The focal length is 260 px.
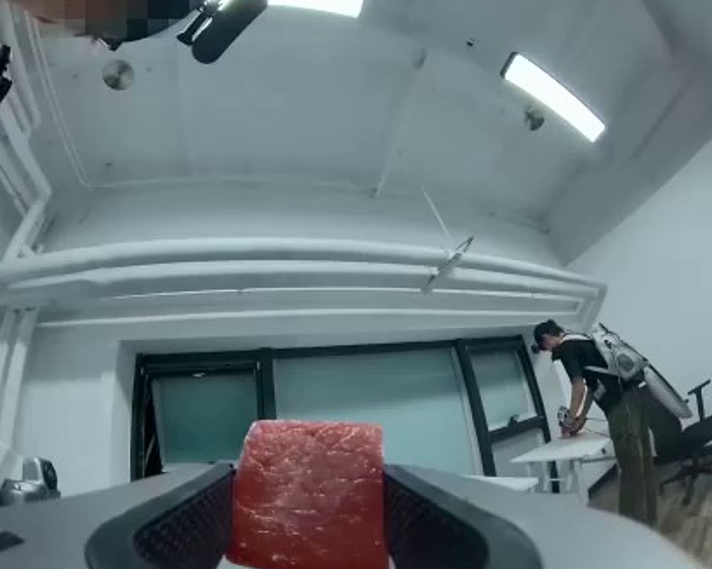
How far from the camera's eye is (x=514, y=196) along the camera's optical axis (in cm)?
312.4

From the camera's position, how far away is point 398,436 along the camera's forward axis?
173.3 cm

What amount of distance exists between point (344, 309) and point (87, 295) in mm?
1589

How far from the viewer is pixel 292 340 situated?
1652mm

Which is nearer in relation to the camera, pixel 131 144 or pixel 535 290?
pixel 131 144

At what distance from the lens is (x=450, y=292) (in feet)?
6.758

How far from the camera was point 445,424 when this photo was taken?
6.293ft

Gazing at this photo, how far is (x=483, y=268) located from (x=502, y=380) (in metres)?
1.326

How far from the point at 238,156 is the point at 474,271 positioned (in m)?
1.986

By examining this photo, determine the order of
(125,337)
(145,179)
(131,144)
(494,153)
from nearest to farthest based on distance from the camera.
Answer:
(125,337), (131,144), (145,179), (494,153)

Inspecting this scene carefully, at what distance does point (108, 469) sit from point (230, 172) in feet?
7.446

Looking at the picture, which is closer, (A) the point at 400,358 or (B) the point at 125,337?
(B) the point at 125,337

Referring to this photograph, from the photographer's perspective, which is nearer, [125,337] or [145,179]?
[125,337]

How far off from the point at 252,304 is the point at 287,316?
0.762 ft

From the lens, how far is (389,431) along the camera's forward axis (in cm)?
173.1

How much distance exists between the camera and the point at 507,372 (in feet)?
8.005

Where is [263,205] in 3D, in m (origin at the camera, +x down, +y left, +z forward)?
(-0.633, 0.695, 1.962)

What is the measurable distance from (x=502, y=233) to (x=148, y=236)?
3417 millimetres

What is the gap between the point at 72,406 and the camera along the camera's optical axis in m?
0.824

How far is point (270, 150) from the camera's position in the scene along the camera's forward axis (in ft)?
6.490

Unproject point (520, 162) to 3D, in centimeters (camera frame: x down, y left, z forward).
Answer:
(-137.9, -180.9, 272.7)

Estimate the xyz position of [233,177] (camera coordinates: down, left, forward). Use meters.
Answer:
(-0.903, 0.947, 1.968)

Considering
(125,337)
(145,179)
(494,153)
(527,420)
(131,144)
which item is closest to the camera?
(125,337)
